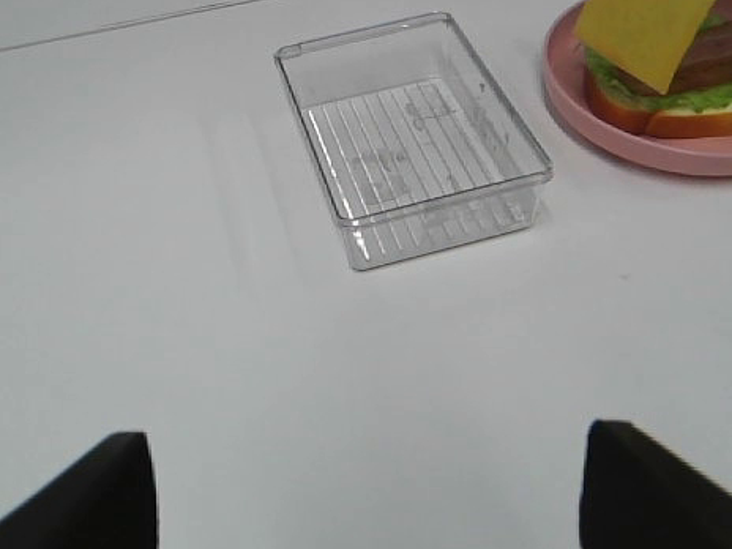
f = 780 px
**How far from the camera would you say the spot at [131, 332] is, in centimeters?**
45.7 cm

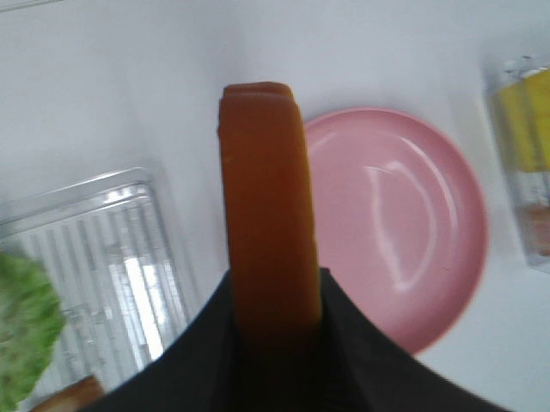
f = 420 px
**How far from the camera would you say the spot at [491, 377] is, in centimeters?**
38.4 cm

